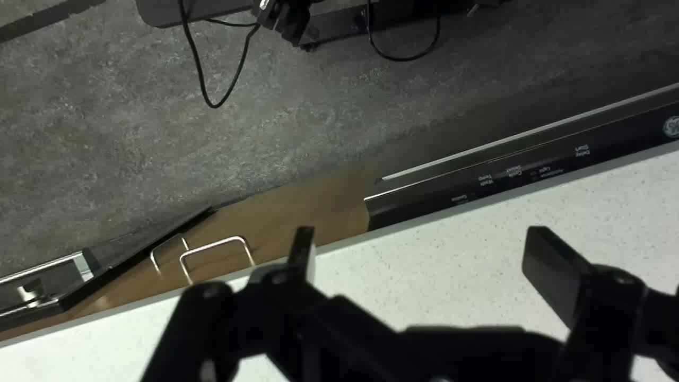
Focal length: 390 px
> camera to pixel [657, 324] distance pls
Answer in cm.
11
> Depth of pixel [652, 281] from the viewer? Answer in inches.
14
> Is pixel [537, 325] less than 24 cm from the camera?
nope
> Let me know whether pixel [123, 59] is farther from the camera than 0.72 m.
yep
